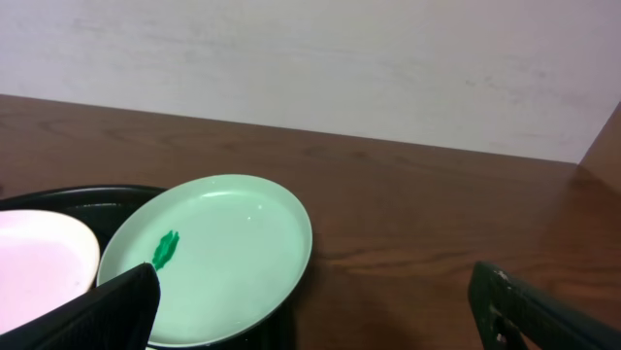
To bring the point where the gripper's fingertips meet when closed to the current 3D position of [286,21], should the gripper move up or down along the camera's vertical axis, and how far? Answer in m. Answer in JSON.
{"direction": "up", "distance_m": 0.277}

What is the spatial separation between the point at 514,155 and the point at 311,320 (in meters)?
0.52

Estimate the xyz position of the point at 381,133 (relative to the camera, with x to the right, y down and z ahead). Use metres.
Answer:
(0.137, -0.074, 0.581)

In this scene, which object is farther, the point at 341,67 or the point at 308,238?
the point at 341,67

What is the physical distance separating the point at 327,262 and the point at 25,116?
0.56m

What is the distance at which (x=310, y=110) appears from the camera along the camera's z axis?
57.1 cm

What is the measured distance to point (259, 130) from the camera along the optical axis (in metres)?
0.56

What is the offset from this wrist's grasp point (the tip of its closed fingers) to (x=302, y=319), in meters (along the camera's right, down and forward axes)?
(-0.004, 0.089, 0.172)

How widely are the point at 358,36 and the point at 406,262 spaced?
357 mm

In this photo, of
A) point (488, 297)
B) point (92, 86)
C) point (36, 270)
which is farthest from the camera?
point (92, 86)

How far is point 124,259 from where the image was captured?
27.4 cm

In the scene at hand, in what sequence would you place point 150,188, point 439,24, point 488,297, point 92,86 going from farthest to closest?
point 92,86 > point 439,24 > point 150,188 > point 488,297

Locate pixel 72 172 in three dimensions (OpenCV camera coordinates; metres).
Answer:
(-0.306, -0.001, 0.405)

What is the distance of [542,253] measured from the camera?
0.37 m

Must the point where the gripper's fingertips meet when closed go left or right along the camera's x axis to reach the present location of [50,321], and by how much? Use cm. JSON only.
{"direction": "left", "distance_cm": 5.0}

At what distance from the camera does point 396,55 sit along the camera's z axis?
20.16 inches

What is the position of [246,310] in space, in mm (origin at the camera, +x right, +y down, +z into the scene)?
(-48, 109, 249)

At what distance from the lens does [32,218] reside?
305 mm

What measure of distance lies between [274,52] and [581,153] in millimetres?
584

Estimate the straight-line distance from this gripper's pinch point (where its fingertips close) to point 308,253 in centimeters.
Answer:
17.1

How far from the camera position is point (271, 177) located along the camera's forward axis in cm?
44.3

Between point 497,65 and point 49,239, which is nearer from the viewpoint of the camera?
point 49,239

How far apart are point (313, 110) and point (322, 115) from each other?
1.8 cm

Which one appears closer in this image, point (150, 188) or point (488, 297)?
point (488, 297)

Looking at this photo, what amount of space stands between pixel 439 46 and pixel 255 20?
29.6 cm

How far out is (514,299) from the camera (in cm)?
7.4

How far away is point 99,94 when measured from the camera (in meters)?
0.59
